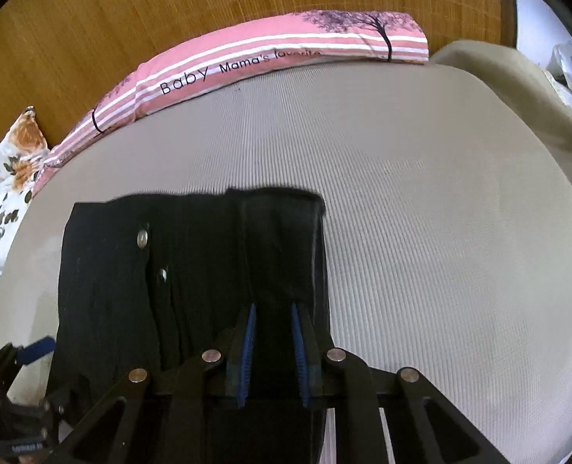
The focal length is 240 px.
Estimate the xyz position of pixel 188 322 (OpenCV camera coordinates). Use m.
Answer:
(-0.053, 0.049, 0.117)

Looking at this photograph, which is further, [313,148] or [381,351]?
[313,148]

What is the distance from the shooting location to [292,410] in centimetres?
9.4

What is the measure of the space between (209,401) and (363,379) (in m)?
0.05

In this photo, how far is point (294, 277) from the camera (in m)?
0.12

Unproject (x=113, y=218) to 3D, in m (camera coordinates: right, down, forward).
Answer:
(-0.134, -0.013, 0.156)

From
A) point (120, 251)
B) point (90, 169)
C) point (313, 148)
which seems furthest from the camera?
point (90, 169)

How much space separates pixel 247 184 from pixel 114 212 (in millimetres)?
117

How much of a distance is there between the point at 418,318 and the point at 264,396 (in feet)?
0.33

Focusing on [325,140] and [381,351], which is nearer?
[381,351]

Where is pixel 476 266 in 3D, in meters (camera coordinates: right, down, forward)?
(0.136, 0.022, 0.133)

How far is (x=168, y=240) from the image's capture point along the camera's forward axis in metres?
0.14

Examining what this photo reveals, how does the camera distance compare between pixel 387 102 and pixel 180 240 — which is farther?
pixel 387 102

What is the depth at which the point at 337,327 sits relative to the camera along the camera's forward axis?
134 mm

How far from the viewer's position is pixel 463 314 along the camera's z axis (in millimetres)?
119

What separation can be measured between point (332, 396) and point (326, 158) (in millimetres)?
191

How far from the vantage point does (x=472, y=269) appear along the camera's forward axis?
5.21 inches

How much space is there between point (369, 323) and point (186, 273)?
0.11 meters

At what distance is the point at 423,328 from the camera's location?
12.2 cm

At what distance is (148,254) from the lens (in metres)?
0.14

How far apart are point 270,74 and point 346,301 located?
380mm

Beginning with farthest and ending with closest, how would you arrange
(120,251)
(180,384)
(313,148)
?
(313,148) > (120,251) > (180,384)

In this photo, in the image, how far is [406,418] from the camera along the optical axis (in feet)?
0.15
